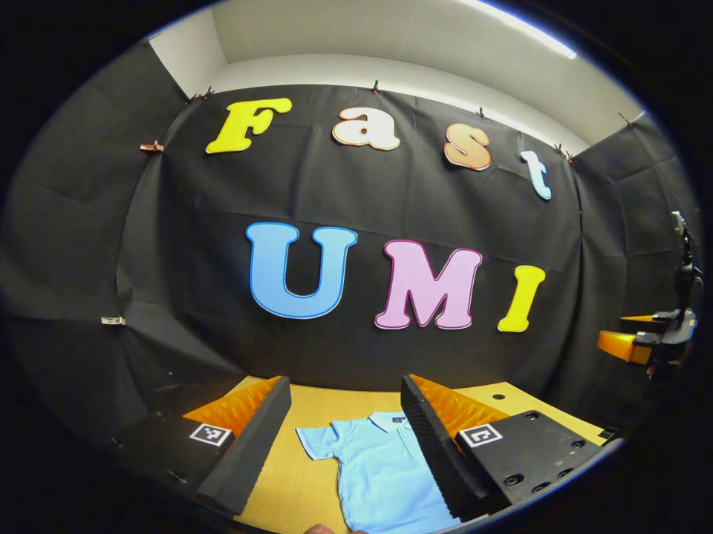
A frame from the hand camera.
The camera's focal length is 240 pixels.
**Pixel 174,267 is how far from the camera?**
0.649 meters

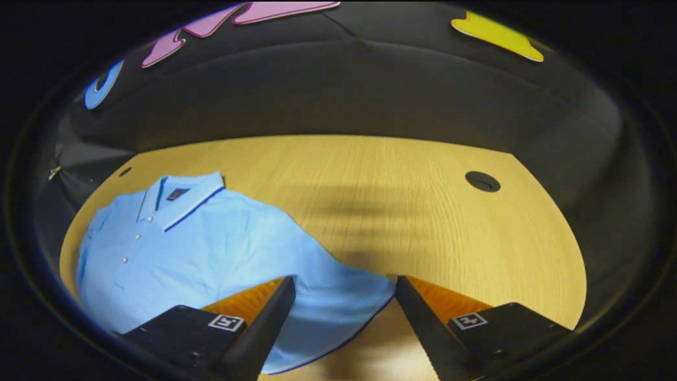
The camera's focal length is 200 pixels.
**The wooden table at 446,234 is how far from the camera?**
0.173 meters

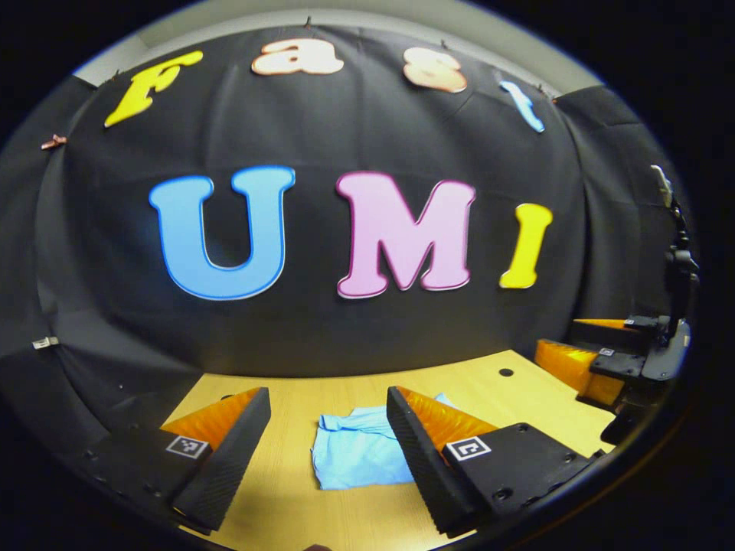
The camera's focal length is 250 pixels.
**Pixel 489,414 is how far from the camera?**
0.483 meters

